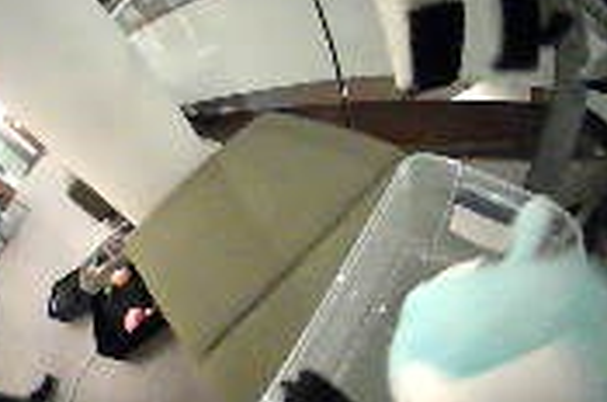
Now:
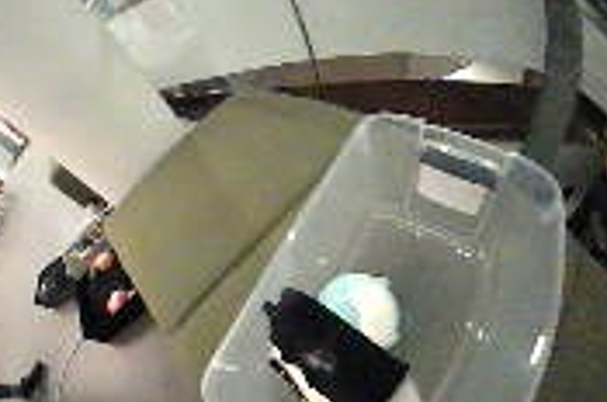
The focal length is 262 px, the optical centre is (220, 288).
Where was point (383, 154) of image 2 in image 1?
[420, 195]
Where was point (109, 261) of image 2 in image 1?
[126, 277]
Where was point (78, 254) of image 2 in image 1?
[94, 269]
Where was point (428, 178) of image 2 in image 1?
[460, 218]
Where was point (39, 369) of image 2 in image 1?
[49, 381]
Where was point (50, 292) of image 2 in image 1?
[64, 305]
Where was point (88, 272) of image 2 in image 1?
[104, 287]
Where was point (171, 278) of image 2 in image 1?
[199, 306]
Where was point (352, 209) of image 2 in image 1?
[388, 248]
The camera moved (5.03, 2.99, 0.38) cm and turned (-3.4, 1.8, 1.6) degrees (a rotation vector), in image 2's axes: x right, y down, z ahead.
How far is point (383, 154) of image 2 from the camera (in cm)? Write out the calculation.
Match in image 1: (420, 195)
Lens distortion: too large to triangulate
Depth by eye: about 34.0 cm
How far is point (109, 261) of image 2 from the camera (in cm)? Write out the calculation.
Match in image 1: (126, 277)
Lens distortion: small
Corrected for the turn = (126, 277) rotated by (3.4, -1.8, -1.6) degrees = (116, 264)
Shift in x = 116 - 109 = 7 px, too small to triangulate
Depth by eye: about 138.7 cm
